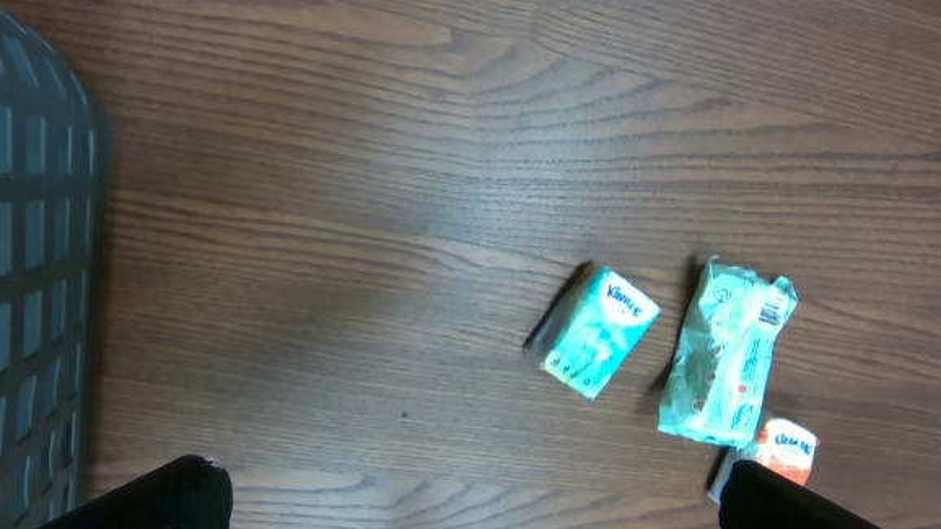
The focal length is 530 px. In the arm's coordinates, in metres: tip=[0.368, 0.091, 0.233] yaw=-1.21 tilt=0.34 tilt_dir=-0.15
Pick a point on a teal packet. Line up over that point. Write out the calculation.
Teal packet: at (741, 308)
Spot straight below the gripper: (404, 284)
Gap right in the image ~ 0.216 m
Gap up in the image ~ -0.015 m
Image right, in the arm's axes = (cos(yaw), sin(yaw)) = (cos(-1.21), sin(-1.21)) = (0.353, -0.936)
Image up, in the arm's axes = (-sin(yaw), cos(yaw)) = (0.936, 0.353)
Move = gap right * image right + gap up * image up = 0.216 * (0.353, -0.936) + (-0.015) * (0.936, 0.353) = (0.062, -0.207) m
Target = tip + move = (0.368, 0.091) + (0.062, -0.207) = (0.430, -0.116) m
Distance to move = sqrt(0.062**2 + (-0.207)**2) = 0.216 m
Lined up already (within 0.02 m)? 0.216 >= 0.02, so no
